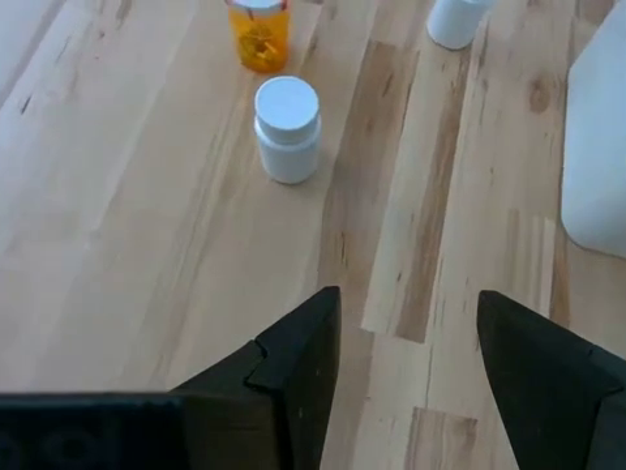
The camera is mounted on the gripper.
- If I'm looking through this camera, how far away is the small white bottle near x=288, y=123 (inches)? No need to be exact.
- The small white bottle near x=288, y=123 has a depth from the camera of 9 inches.
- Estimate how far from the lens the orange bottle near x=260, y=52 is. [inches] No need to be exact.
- The estimated depth of the orange bottle near x=260, y=52 from the camera is 12 inches.
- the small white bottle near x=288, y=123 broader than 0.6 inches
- Yes.
